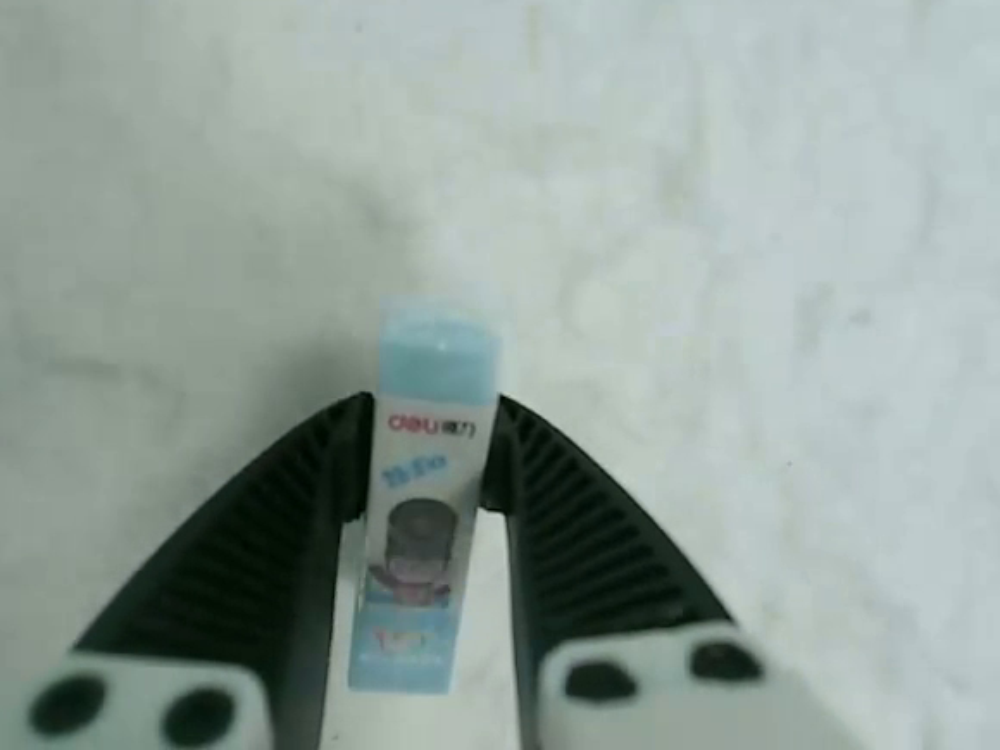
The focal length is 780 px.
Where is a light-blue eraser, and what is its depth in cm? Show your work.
Location: (426, 492)
Edges: (406, 691), (444, 317)
Apparent size = sqrt((444 - 406)^2 + (691 - 317)^2) = 376 px
True size ≈ 6.4 cm
Depth = focal length * true size / apparent size = 780 * 6.4 / 376 = 13.3 cm
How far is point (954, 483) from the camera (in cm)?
14.8
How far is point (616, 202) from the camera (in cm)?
14.7
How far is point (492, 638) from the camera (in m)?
0.146
